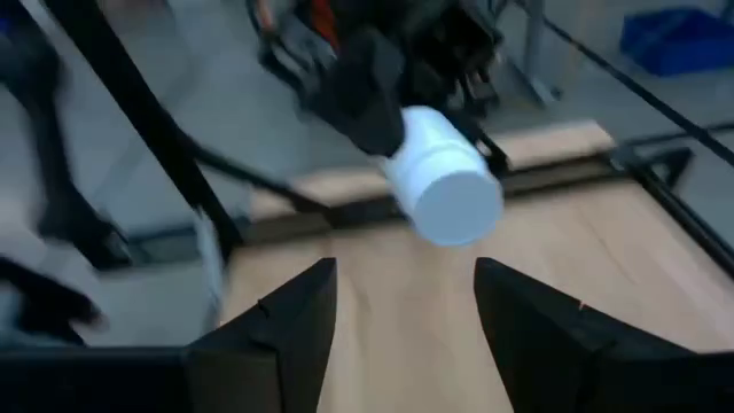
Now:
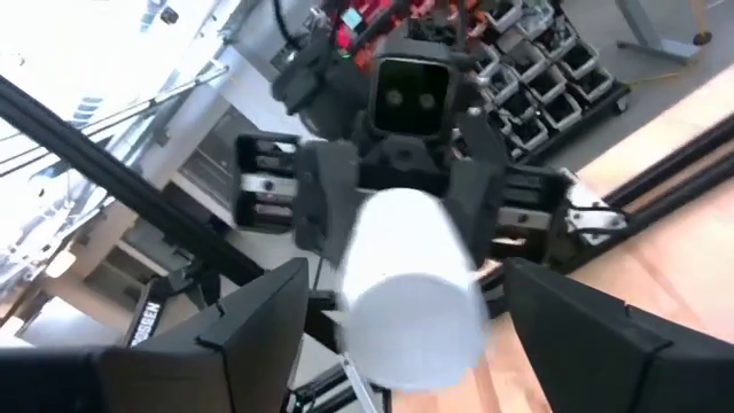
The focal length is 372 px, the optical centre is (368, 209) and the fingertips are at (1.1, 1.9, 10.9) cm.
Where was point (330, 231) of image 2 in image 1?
[365, 114]
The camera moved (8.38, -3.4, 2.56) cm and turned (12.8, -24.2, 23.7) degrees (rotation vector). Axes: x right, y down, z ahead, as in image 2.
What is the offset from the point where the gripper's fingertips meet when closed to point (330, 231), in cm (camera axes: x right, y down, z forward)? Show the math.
Match in image 1: (365, 114)
Lens distortion: small
Without the rotation = (365, 114) rotated by (-12.8, 24.2, -23.7) degrees = (501, 170)
Parallax in x = 501 - 330 = 171 px
Pixels from centre = 501 - 368 = 133 px
Depth = (focal length * move right - pixels from centre * move ahead) / parallax = (372 * 8.38 - 133 * 2.56) / 171 = (3117.36 - 340.48) / 171 = 2776.88 / 171 = 16.2 cm
Right of the camera = (x - centre x) * depth / focal length = (330 - 368) * 16.2 / 372 = -1.7 cm
Down from the camera = (y - centre y) * depth / focal length = (231 - 209) * 16.2 / 372 = 1.0 cm
From the fingertips = (right, down, depth) - fingertips = (-1.7, 1.0, 16.2) - (1.1, 1.9, 10.9) = (-2.8, -0.9, 5.3) cm
Between the fingers? no
